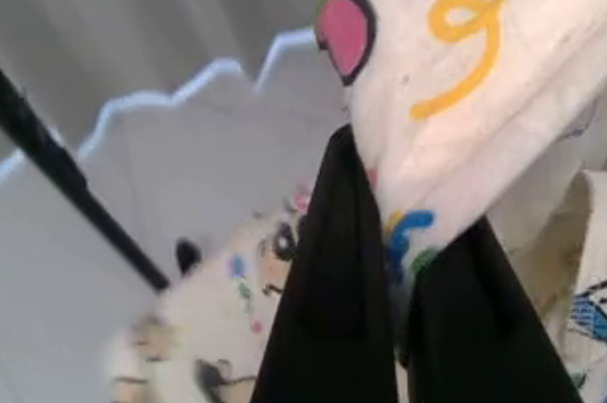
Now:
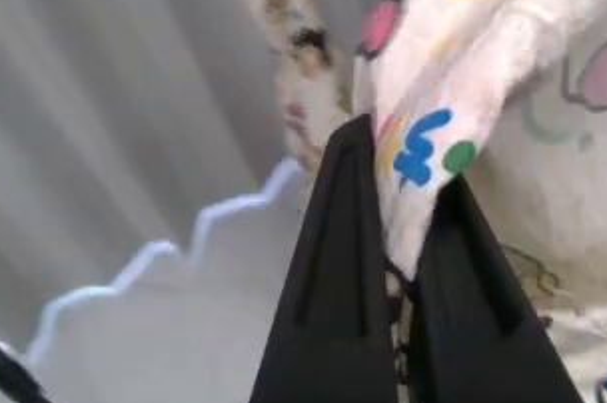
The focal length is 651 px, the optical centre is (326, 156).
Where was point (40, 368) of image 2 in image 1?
[90, 163]
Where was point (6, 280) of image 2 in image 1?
[65, 70]
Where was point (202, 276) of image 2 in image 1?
[265, 104]
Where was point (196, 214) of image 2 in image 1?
[272, 40]
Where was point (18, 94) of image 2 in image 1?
out of view
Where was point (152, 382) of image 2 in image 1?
[199, 200]
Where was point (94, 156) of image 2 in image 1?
out of view
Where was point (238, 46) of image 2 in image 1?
out of view
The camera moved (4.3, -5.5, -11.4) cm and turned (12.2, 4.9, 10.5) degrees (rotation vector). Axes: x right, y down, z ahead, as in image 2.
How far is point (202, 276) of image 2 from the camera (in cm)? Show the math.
In image 1: (265, 104)
Lens distortion: small
Corrected for the turn = (265, 104) rotated by (-12.2, -4.9, -10.5) degrees = (212, 260)
Disparity in y = 260 − 276 = -16 px
Pixels from centre = 260 − 156 = 104 px
Depth = (focal length × move down − pixels from centre × move ahead) ÷ disparity = (651 × (-5.5) − 104 × (-11.4)) ÷ (-16) = (-3580.5 − (-1185.6)) ÷ (-16) = -2394.9 ÷ (-16) = 149.7 cm
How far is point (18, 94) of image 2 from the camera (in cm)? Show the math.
In image 1: out of view, so can't triangulate
Depth by eye ≈ 123.1 cm
